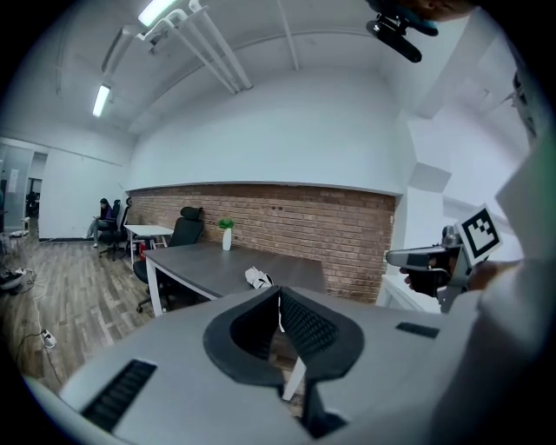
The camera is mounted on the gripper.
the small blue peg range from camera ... Not in this picture.
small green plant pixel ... column 227, row 225
